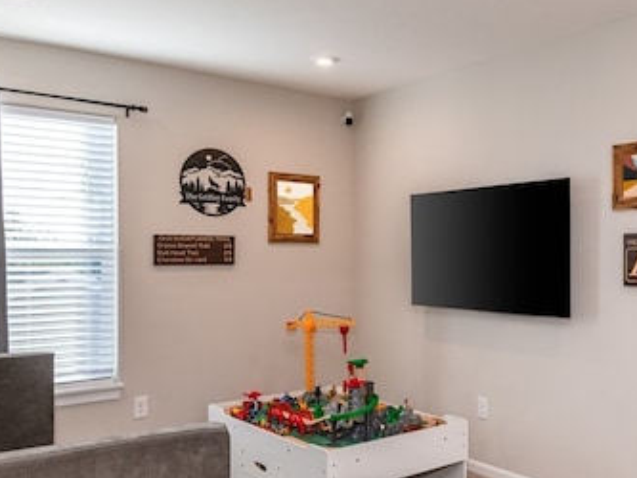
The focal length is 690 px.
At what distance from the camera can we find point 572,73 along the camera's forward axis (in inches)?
137

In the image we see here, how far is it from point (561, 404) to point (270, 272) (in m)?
2.12

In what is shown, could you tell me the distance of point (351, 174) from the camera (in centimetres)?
511

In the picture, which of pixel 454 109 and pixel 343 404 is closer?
pixel 343 404

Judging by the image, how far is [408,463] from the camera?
10.5 feet

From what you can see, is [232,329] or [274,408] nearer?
[274,408]

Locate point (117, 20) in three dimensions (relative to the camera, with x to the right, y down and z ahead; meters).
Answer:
(-0.95, -1.06, 3.56)

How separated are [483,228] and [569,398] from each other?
1047 mm

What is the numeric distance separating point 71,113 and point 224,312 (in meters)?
1.46

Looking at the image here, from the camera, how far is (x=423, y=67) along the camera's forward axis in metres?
4.22

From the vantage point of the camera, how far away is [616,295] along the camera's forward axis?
10.5 ft

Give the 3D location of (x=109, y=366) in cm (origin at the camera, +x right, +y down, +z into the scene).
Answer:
(-118, 74, 417)

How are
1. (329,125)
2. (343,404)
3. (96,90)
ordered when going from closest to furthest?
1. (343,404)
2. (96,90)
3. (329,125)

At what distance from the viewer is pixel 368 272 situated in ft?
16.3

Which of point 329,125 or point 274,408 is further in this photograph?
point 329,125

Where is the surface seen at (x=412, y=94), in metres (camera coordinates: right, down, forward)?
(0.64, -0.96, 4.59)

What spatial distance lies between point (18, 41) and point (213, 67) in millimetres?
1028

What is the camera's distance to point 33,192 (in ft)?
13.1

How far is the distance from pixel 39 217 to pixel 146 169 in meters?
0.65

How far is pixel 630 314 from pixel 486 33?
1.61m

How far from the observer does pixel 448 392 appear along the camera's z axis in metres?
4.25

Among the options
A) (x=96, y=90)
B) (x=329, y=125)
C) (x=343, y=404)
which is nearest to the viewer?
(x=343, y=404)

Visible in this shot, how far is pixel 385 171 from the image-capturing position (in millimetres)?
4824
